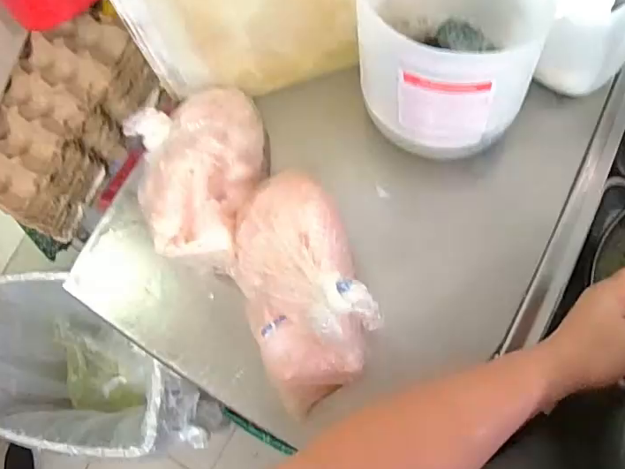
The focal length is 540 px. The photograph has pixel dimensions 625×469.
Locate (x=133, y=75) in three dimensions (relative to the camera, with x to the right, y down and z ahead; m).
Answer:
(-0.228, -0.195, 0.633)

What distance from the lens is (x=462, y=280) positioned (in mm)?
464

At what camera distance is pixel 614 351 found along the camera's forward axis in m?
0.350

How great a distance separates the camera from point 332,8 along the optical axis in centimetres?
46.3

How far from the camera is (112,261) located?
0.514 meters

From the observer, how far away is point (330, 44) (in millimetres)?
505

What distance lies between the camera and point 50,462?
1.227 m

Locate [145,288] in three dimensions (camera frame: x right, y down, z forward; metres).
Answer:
(-0.160, 0.050, 0.498)

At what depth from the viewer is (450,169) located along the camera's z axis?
20.04 inches

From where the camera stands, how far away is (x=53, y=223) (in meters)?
0.626

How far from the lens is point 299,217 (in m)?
0.407

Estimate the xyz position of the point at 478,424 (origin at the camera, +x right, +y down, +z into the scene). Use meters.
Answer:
(0.112, 0.133, 0.350)

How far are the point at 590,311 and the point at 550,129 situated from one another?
0.692ft
